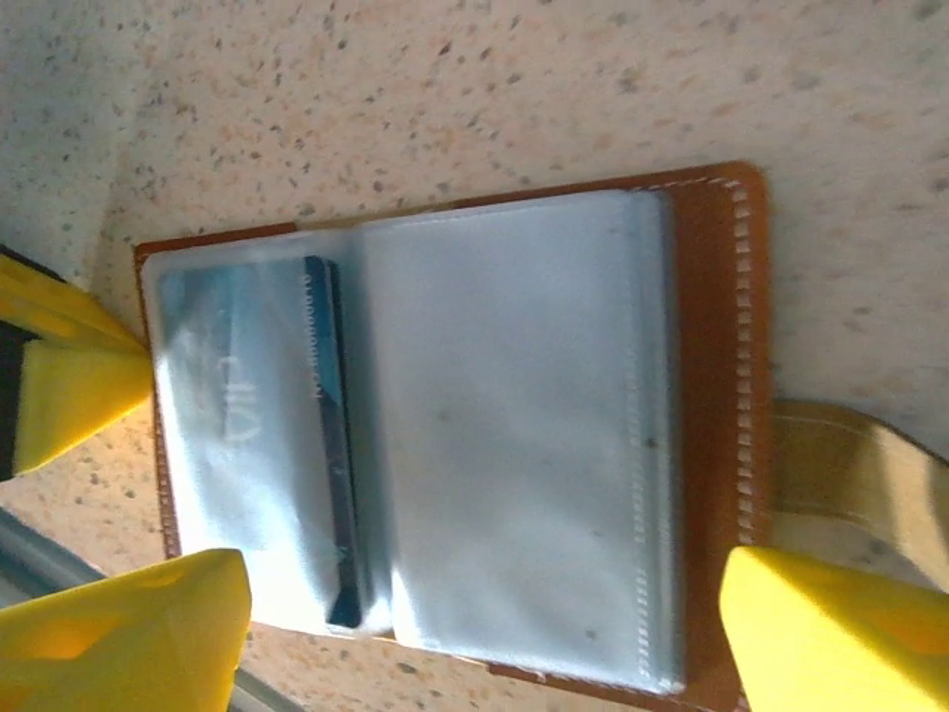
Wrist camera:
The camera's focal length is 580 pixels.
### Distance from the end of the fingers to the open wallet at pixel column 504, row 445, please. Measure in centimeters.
2.9 centimetres.

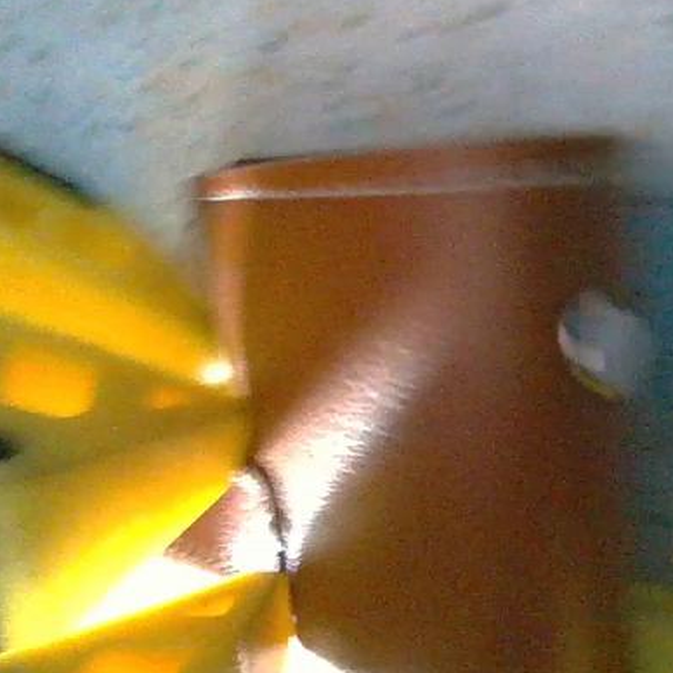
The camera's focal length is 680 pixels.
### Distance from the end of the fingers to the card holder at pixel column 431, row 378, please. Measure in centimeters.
3.4 centimetres.

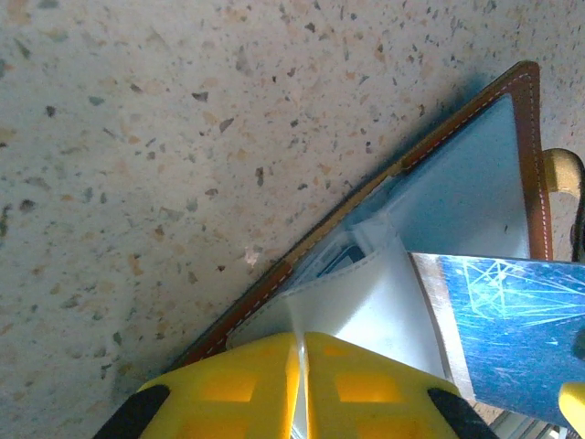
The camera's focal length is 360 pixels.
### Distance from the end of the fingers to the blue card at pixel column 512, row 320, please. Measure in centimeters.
5.8 centimetres.

